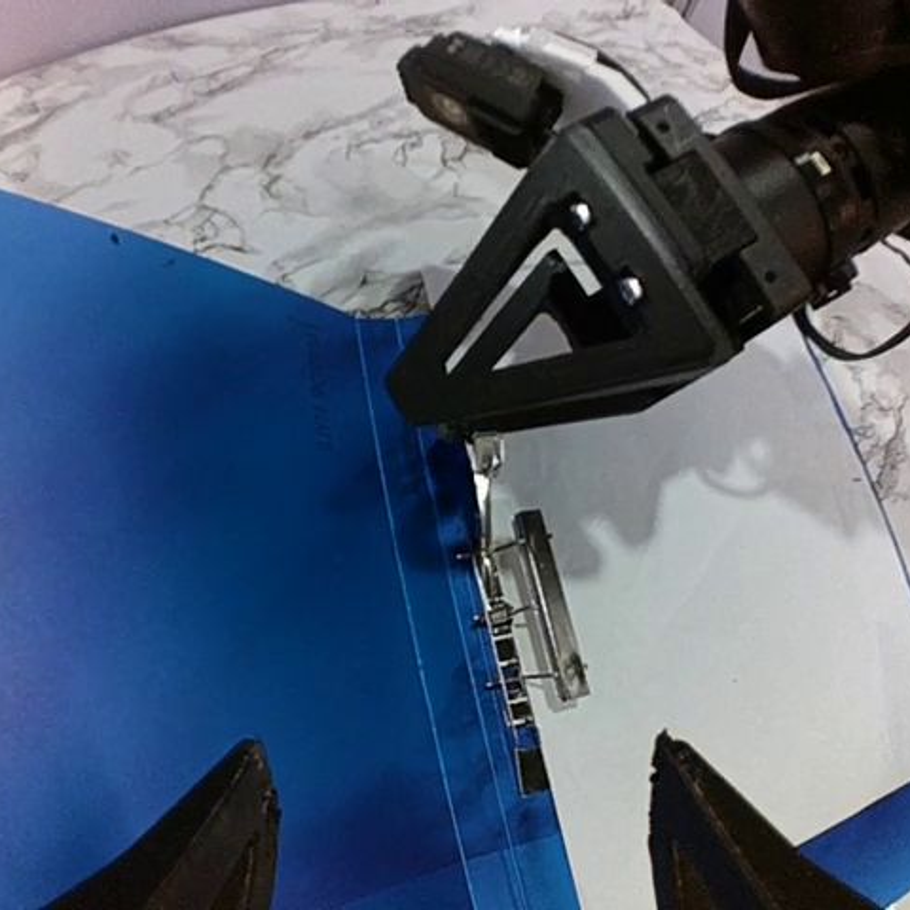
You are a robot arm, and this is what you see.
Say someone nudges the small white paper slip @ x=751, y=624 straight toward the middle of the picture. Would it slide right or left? Left
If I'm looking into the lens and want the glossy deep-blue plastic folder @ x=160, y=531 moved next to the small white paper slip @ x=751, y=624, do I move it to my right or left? Left
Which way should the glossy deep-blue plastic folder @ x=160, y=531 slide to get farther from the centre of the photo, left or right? Left
